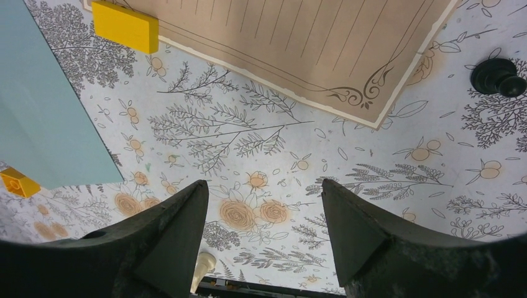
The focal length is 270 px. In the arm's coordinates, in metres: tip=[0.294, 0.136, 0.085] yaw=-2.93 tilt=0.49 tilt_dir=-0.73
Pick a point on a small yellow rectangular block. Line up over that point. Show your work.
Small yellow rectangular block: at (125, 26)
Spot straight below the gripper: (294, 130)
Offset right in the image ≈ -0.131 m
Offset up in the image ≈ 0.076 m
Image right, in the arm's axes = (cos(yaw), sin(yaw)) = (cos(-2.93), sin(-2.93)) = (-0.978, -0.210)
Image up, in the arm's axes = (-sin(yaw), cos(yaw)) = (0.210, -0.978)
Move = offset right × image right + offset up × image up = -0.131 × (-0.978, -0.210) + 0.076 × (0.210, -0.978) = (0.144, -0.047) m
New position = tip + move = (0.294, 0.136) + (0.144, -0.047) = (0.438, 0.089) m
Distance to move = √(0.144² + (-0.047)²) = 0.151 m
Lined up already (within 0.02 m)? 0.151 ≥ 0.02, so no
